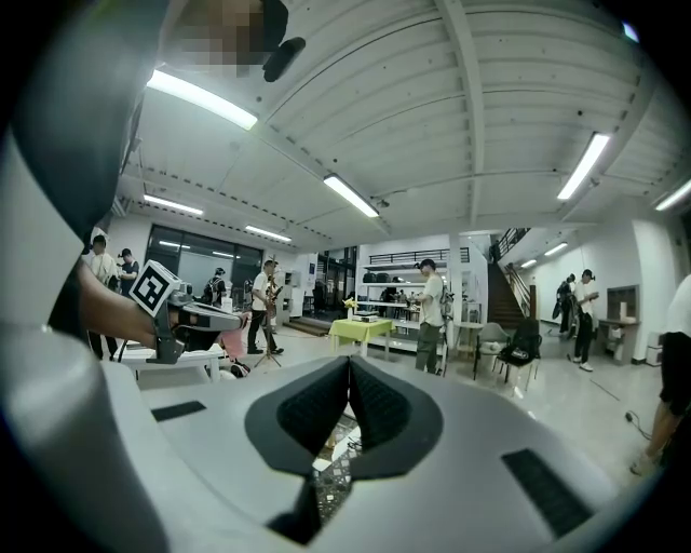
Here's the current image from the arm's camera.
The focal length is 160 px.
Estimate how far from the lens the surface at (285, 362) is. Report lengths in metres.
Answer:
It's 2.37 m away.
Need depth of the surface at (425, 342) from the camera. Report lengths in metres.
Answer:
Roughly 1.85 m from the viewpoint.
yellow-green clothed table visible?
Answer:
Yes.
